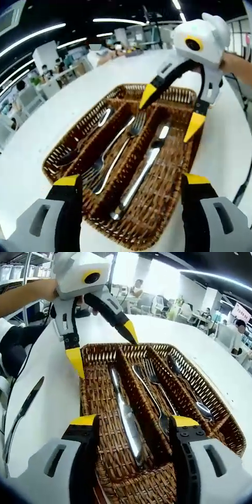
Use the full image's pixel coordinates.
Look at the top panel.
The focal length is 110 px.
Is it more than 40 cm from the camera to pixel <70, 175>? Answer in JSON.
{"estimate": false}
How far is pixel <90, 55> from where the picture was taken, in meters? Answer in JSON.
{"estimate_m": 1.241}
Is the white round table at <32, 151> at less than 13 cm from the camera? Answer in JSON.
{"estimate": false}
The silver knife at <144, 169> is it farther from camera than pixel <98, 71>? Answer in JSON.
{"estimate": false}
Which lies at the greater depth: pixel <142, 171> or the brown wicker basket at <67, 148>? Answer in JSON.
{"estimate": "brown wicker basket at <67, 148>"}
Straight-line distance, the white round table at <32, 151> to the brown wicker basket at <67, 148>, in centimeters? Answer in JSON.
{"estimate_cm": 22.5}
